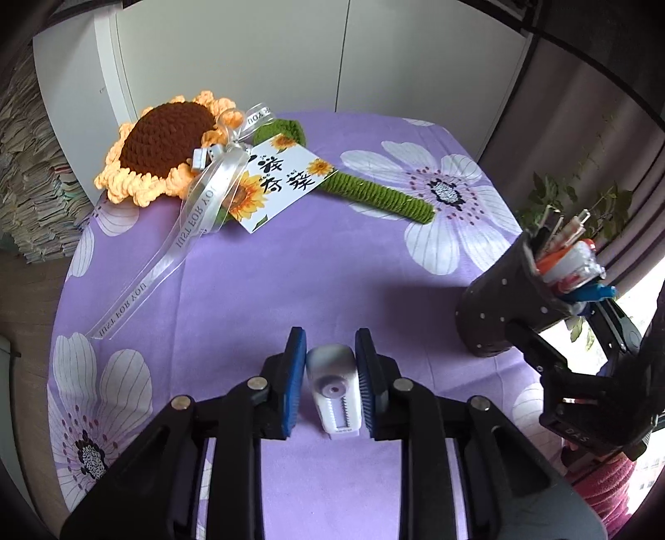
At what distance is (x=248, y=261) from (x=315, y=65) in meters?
0.511

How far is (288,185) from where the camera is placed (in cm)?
22.6

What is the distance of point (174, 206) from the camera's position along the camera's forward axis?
236 millimetres

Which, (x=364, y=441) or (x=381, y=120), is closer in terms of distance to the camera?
(x=364, y=441)

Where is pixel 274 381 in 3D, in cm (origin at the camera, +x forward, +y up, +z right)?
(8.1, -3.8, -2.0)

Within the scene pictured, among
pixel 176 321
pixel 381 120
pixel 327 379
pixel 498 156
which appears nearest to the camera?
pixel 327 379

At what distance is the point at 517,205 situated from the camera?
666 millimetres

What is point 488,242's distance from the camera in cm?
25.6

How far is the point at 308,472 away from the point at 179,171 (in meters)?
0.294

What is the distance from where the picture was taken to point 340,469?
13.4 cm

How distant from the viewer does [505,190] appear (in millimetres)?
709

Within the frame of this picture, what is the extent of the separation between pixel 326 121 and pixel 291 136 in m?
0.094

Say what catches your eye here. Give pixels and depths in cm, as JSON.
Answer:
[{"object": "white correction tape", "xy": [336, 386], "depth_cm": 10.9}, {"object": "crocheted sunflower", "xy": [166, 146], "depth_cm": 20.5}, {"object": "purple floral tablecloth", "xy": [291, 270], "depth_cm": 21.0}, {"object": "card", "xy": [283, 183], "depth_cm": 22.6}, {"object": "pen holder", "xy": [507, 303], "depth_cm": 13.8}]

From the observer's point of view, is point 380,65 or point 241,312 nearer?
point 241,312

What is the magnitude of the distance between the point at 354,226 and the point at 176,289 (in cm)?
17.4

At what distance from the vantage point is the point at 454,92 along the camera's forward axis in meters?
0.523

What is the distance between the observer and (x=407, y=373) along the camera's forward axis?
174 mm

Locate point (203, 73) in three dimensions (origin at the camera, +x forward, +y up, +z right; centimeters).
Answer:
(38.6, 44.4, -29.2)
